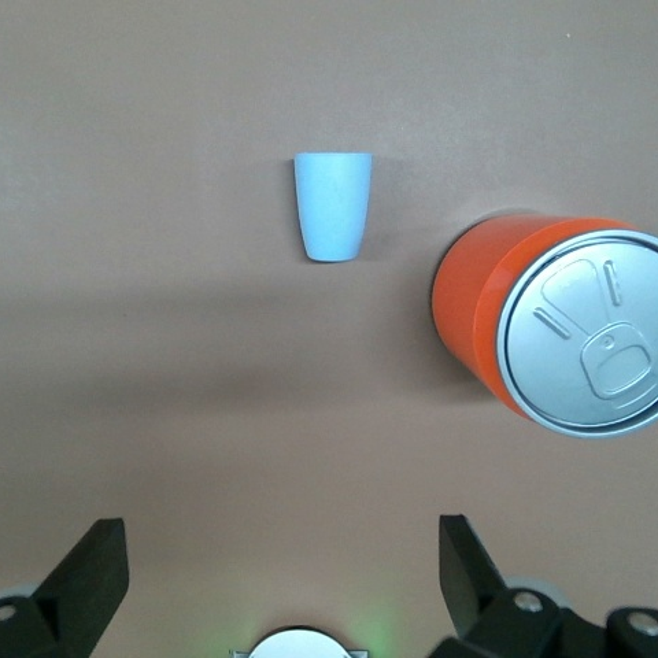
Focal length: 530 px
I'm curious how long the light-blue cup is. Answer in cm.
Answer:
10.7 centimeters
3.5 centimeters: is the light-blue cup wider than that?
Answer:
yep
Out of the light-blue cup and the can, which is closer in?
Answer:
the can
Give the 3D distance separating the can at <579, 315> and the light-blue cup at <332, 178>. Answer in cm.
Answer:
25.2 centimeters
